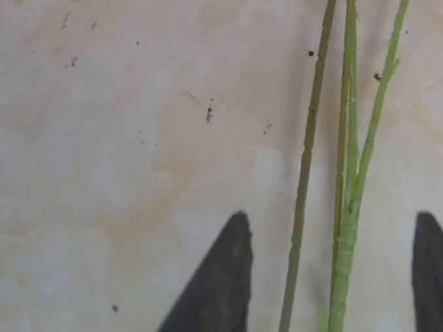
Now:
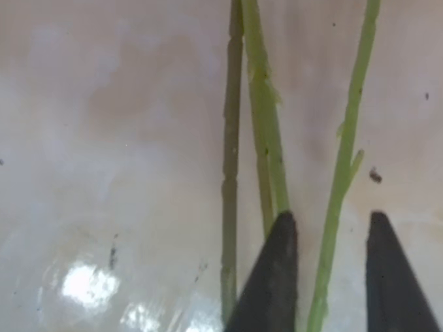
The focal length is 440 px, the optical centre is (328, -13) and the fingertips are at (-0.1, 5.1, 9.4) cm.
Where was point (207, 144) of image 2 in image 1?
[275, 46]
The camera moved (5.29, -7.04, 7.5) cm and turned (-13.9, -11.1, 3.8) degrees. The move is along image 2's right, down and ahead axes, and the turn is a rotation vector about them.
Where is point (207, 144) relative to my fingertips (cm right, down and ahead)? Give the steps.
In image 1: (275, 46)
Lens distortion: small
Without the rotation = (275, 46) rotated by (13.9, 11.1, -3.8) degrees = (361, -61)
Shift in y = -61 − 144 = -205 px
Pixels from centre = -61 − (-13) = -48 px
Depth = (focal length × move down − pixels from centre × move ahead) ÷ shift = (440 × (-7.04) − (-48) × 7.5) ÷ (-205) = (-3097.6 − (-360)) ÷ (-205) = -2737.6 ÷ (-205) = 13.4 cm
Right of the camera ≈ -3.7 cm
Down from the camera ≈ 4.5 cm
From the fingertips = (right, down, depth) − fingertips = (-3.7, 4.5, 13.4) − (-0.1, 5.1, 9.4) = (-3.6, -0.6, 4.0) cm
Would the fingertips close on that exact spot? no
